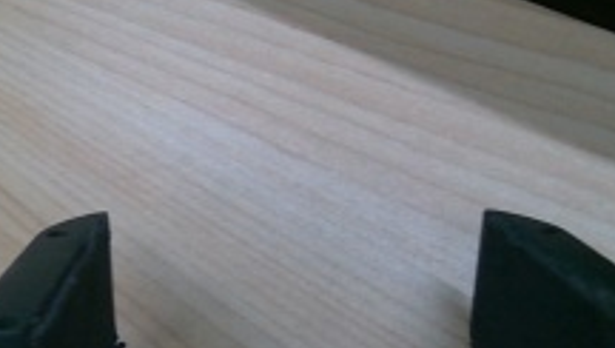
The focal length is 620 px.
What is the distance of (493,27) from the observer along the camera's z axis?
145 millimetres

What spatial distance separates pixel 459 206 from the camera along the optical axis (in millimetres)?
123

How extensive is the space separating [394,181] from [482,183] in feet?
0.06

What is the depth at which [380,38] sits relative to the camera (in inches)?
5.68

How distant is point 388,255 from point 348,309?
13 mm

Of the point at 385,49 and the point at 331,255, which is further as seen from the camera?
the point at 385,49

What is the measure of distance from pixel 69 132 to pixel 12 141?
1.3 cm

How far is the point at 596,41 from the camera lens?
143 millimetres

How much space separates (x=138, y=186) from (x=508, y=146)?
0.08m

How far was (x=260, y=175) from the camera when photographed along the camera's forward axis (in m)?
0.13

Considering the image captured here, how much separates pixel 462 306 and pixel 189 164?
0.198 ft

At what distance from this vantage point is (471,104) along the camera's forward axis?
0.443 feet

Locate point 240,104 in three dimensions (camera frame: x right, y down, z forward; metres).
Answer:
(-0.015, -0.015, 0.136)

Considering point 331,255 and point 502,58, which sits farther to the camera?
point 502,58

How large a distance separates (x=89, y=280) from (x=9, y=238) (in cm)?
5.2

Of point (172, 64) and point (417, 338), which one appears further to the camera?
point (172, 64)

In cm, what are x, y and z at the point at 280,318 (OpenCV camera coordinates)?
(-0.5, 2.6, 11.2)

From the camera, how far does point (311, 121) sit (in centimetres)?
13.3

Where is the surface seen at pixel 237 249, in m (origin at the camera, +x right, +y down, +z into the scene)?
(-0.014, 0.015, 0.119)

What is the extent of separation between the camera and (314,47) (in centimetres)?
14.3

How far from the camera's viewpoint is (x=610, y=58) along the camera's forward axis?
14.1 cm
